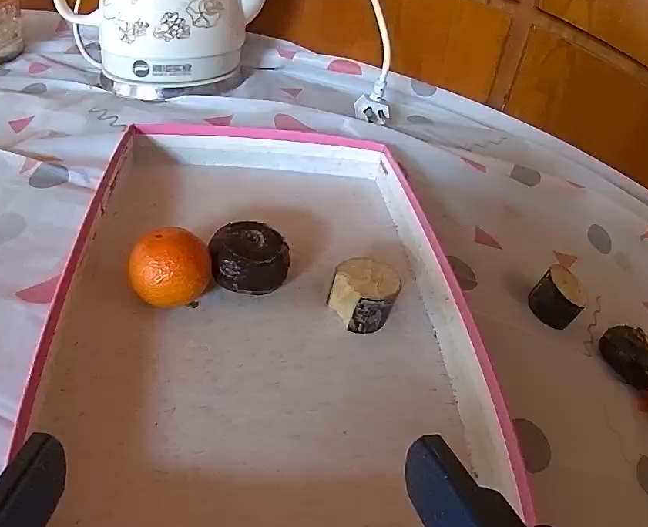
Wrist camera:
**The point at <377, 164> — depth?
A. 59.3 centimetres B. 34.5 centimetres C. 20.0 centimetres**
B. 34.5 centimetres

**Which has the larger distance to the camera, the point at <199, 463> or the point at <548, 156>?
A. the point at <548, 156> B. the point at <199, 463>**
A. the point at <548, 156>

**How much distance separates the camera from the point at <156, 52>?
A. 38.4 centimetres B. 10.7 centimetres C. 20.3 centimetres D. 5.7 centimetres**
A. 38.4 centimetres

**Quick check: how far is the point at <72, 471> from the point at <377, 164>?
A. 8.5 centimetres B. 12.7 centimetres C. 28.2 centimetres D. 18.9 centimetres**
C. 28.2 centimetres

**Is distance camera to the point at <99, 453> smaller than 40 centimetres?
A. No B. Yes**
B. Yes

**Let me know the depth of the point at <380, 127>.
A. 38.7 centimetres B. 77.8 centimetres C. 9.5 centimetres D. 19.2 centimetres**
A. 38.7 centimetres

